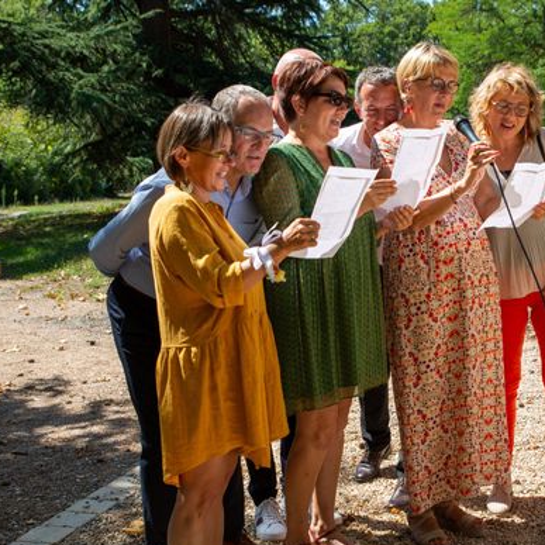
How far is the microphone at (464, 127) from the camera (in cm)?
392.3
